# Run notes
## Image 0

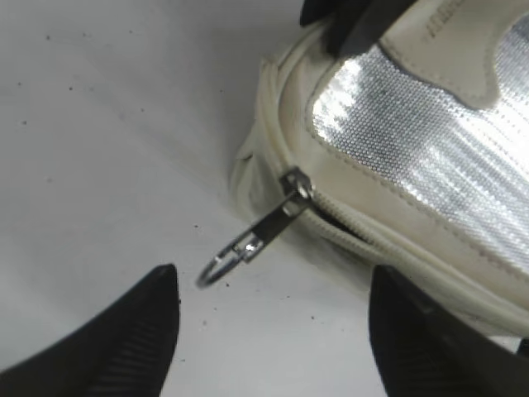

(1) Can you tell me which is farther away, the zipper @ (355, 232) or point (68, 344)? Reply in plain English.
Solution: The farther one is the zipper @ (355, 232).
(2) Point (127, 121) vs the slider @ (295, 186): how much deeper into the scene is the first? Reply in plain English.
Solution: Point (127, 121) is 5.1 inches farther back.
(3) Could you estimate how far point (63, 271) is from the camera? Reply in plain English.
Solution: Point (63, 271) sits about 9.1 inches away.
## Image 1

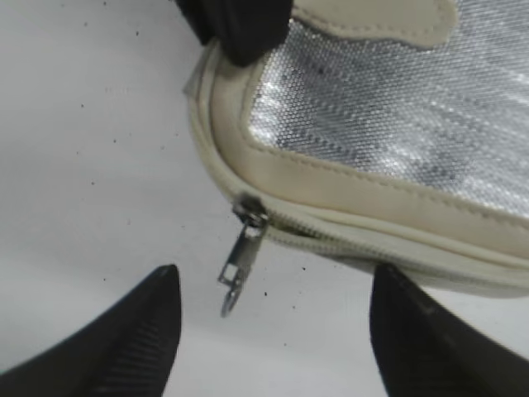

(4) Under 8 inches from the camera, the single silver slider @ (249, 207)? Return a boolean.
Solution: True
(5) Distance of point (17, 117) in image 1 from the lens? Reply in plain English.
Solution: Around 11.1 inches.
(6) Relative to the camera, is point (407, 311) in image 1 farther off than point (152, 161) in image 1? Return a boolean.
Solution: False
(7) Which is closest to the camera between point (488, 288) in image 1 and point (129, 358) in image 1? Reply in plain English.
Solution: Closer: point (129, 358) in image 1
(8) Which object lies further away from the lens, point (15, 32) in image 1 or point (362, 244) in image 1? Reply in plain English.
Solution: Looks like point (15, 32) in image 1.
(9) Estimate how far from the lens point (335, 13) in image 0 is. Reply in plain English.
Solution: Roughly 4.9 inches from the viewpoint.
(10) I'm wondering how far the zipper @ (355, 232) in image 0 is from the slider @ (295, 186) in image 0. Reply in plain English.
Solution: It's about 0.9 inches.
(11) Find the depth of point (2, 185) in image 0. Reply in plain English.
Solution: Depth: 9.0 inches.
